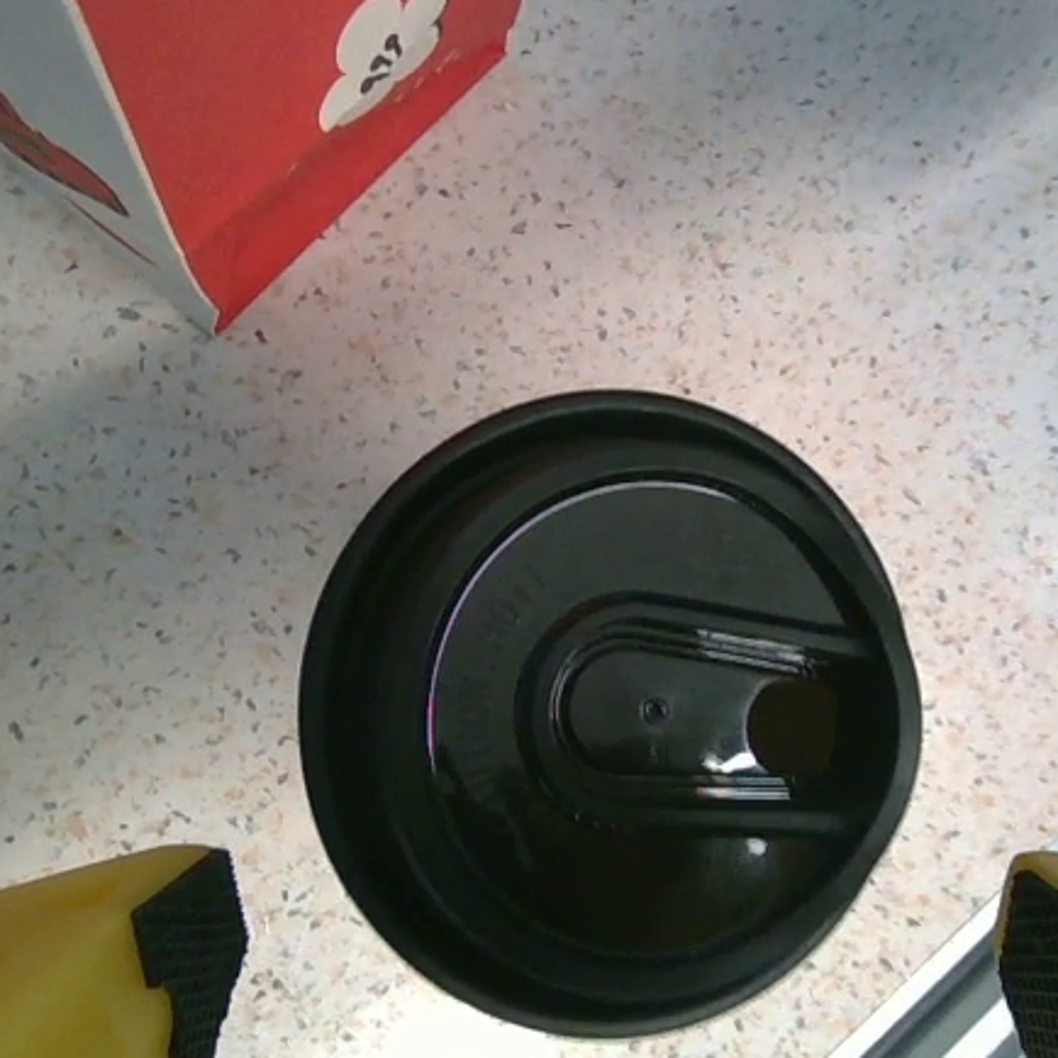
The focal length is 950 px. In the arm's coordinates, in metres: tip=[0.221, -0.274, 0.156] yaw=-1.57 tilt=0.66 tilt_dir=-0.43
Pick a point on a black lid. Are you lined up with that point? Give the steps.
Black lid: at (608, 710)
Where the gripper would land if lowered vertically: (554, 853)
Gap right in the image ~ 0.007 m
Gap up in the image ~ 0.018 m
Image right, in the arm's axes = (cos(yaw), sin(yaw)) = (cos(-1.57), sin(-1.57)) = (0.001, -1.000)
Image up, in the arm's axes = (-sin(yaw), cos(yaw)) = (1.000, 0.001)
Move = gap right * image right + gap up * image up = 0.007 * (0.001, -1.000) + 0.018 * (1.000, 0.001) = (0.018, -0.007) m
Target = tip + move = (0.221, -0.274) + (0.018, -0.007) = (0.239, -0.281) m
Length of the move = sqrt(0.018**2 + (-0.007)**2) = 0.019 m
Lined up (within 0.02 m)? 0.019 < 0.02, so yes
